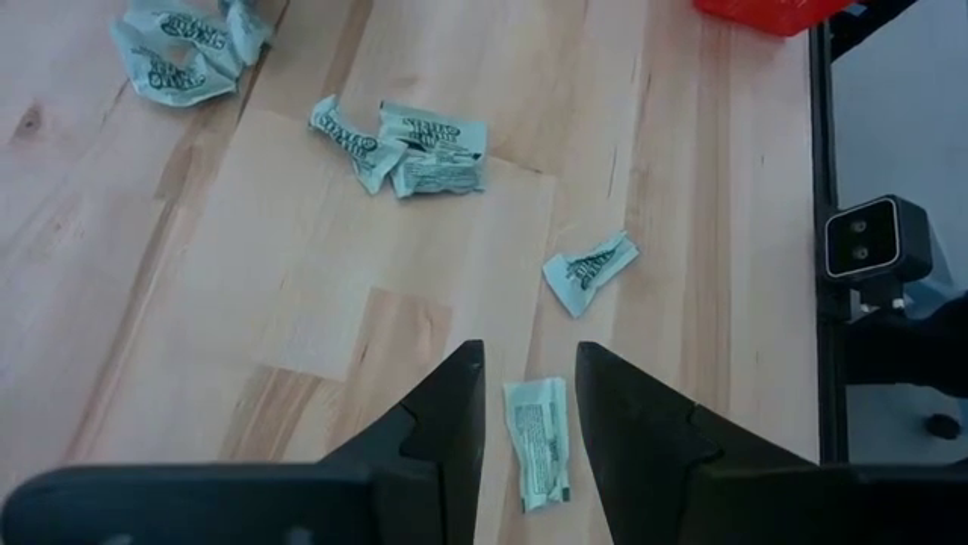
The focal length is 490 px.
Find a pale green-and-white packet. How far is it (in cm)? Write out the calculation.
Position in the image: (536, 400)
Edges: (534, 381), (542, 505)
Span in the image = sqrt((542 - 534)**2 + (505 - 381)**2) = 124 px
Real span ~ 5.9 cm
Depth = focal length * real span / span in the image = 490 * 5.9 / 124 = 23.3 cm
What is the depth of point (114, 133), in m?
0.234
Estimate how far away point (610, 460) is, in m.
0.085
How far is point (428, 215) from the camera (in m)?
0.264
